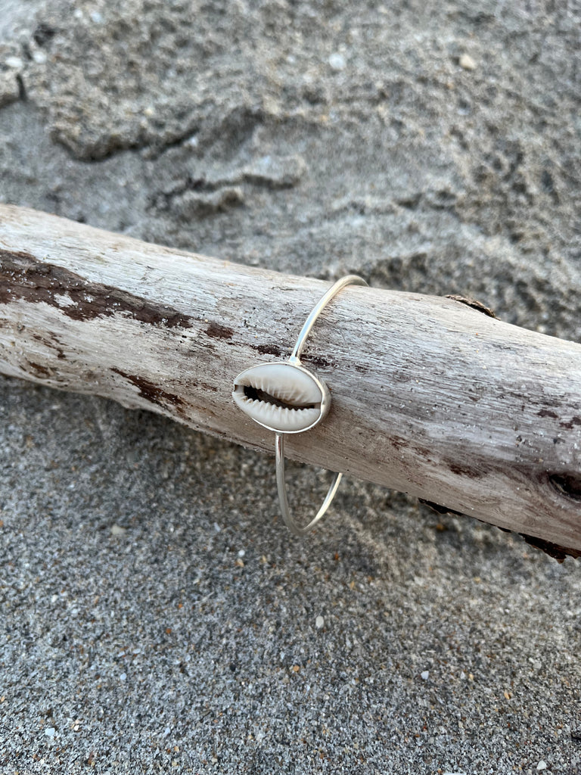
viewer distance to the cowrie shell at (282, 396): 0.188 meters
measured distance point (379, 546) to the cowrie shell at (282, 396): 0.062 meters
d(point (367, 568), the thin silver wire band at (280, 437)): 0.052 meters
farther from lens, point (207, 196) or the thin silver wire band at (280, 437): point (207, 196)
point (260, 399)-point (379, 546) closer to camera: point (260, 399)
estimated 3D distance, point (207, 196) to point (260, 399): 0.099 meters
